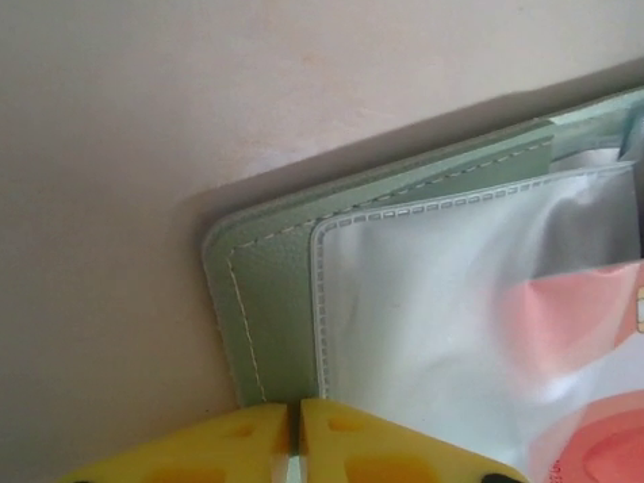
farther item, the point at (554, 318) vs the point at (112, 186)	The point at (554, 318)
the point at (509, 77) camera distance	3.2 in
closest between the point at (572, 318) and the point at (374, 192)	The point at (374, 192)
Euclidean the point at (554, 318)–the point at (636, 424)	1.5 in
sensor-to-point at (636, 424) distance	4.8 in
estimated 3D distance, the point at (509, 77) to the point at (572, 318)	2.0 in
